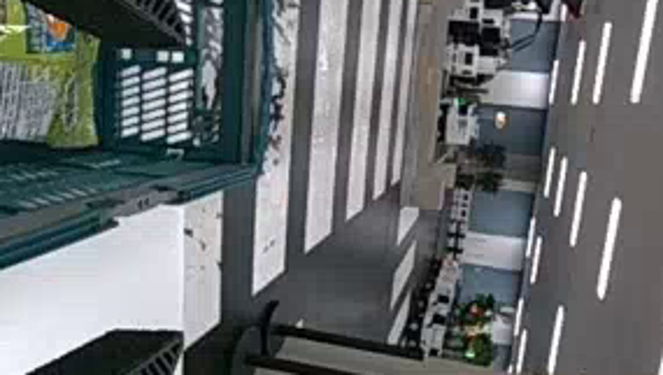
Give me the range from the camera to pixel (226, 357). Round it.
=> 98 inches.
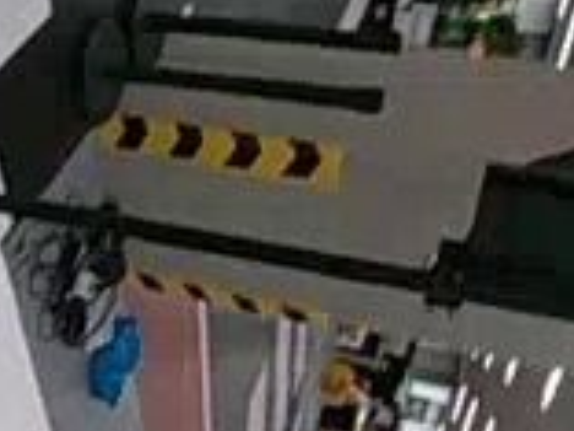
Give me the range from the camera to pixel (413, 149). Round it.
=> 100 inches.
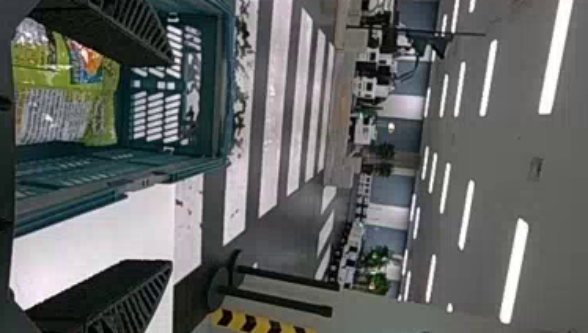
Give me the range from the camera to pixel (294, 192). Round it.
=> 182 inches.
